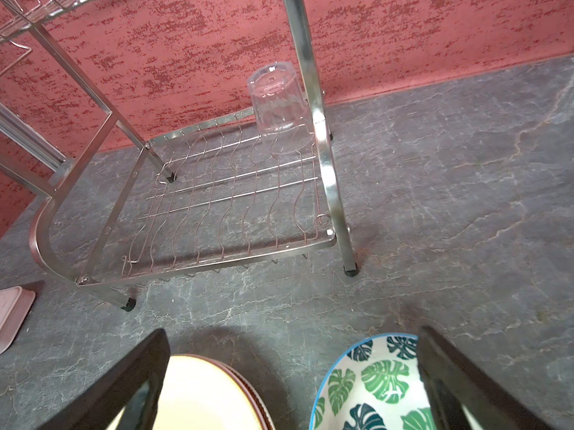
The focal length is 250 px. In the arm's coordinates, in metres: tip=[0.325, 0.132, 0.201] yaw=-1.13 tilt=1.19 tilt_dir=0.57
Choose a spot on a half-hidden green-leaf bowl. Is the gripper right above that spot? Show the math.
Half-hidden green-leaf bowl: at (371, 393)
Going straight down, the gripper lands at: (334, 381)
Offset right in the image ≈ 0.022 m
Offset up in the image ≈ -0.004 m
Image right, in the arm's axes = (cos(yaw), sin(yaw)) = (cos(-1.13), sin(-1.13)) = (0.427, -0.904)
Image up, in the arm's axes = (-sin(yaw), cos(yaw)) = (0.904, 0.427)
Move = offset right * image right + offset up * image up = 0.022 * (0.427, -0.904) + (-0.004) * (0.904, 0.427) = (0.006, -0.022) m
New position = tip + move = (0.325, 0.132) + (0.006, -0.022) = (0.331, 0.110) m
Length of the move = sqrt(0.006^2 + (-0.022)^2) = 0.023 m
Lined up (within 0.02 m)? 0.023 >= 0.02, so no
